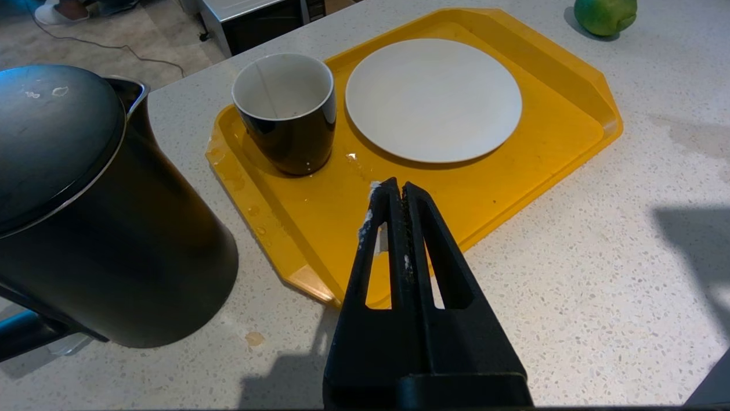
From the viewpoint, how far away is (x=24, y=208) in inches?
6.73

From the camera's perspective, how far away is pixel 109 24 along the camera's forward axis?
2030 millimetres

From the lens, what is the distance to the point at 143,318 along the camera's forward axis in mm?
274

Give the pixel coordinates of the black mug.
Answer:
(287, 112)

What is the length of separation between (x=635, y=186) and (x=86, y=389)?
1.805ft

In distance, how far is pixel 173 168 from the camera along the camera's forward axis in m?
0.276

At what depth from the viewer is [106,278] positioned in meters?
0.226

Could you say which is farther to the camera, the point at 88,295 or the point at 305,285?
the point at 305,285

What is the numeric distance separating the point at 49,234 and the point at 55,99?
79 millimetres

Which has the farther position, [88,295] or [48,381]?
[48,381]

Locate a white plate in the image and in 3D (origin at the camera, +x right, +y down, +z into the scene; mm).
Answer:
[433,99], at (83, -128, 454)

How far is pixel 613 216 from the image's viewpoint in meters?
0.376

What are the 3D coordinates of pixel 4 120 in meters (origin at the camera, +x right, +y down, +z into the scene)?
(-0.191, -0.045, 0.197)

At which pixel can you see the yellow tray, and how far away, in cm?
[516,188], 39.3 cm

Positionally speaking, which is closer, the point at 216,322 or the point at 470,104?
the point at 216,322

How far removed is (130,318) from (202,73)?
1.134ft

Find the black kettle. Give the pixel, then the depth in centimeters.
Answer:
(91, 211), 19.2 centimeters

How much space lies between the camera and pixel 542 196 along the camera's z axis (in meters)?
0.390

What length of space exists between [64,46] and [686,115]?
2526mm

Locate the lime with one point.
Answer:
(604, 13)

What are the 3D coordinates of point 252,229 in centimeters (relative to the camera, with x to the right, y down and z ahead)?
(-11.2, 2.4, 37.4)

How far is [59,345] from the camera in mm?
315
